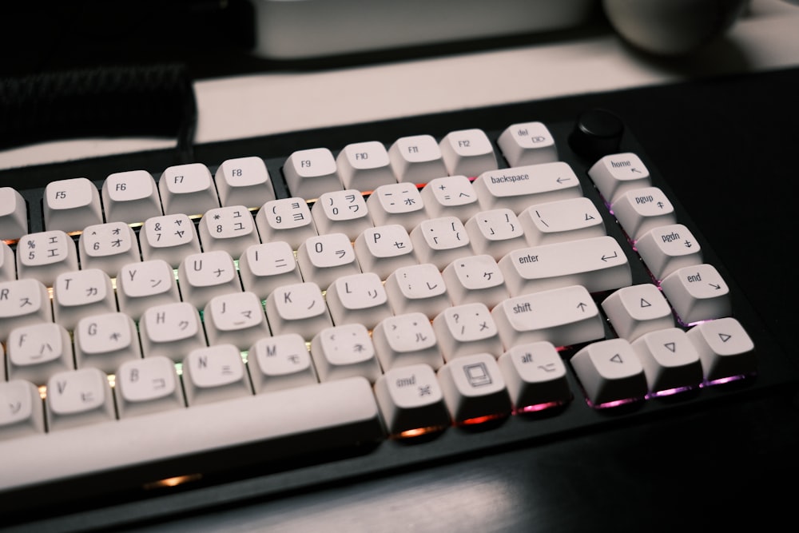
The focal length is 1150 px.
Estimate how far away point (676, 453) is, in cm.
31.6
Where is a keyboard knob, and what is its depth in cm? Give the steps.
Location: (596, 133)
Edges: (570, 145), (622, 122)
Size in the image = √((622 - 570)² + (145 - 122)²) = 57 px
True size ≈ 1.9 cm
Distance = focal length × true size / size in the image = 1150 × 1.9 / 57 = 38.3 cm
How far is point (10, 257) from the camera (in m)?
0.316
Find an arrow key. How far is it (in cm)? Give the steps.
Location: (610, 373)
Edges: (579, 351), (643, 396)
Size in the image = √((643 - 579)² + (396 - 351)²) = 78 px
True size ≈ 2.1 cm
Distance = focal length × true size / size in the image = 1150 × 2.1 / 78 = 31.0 cm
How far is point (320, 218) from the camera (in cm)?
33.7
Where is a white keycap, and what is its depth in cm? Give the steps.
Location: (567, 266)
Edges: (502, 269), (628, 263)
Size in the image = √((628 - 502)² + (269 - 263)²) = 126 px
True size ≈ 3.7 cm
Distance = focal length × true size / size in the image = 1150 × 3.7 / 126 = 33.8 cm
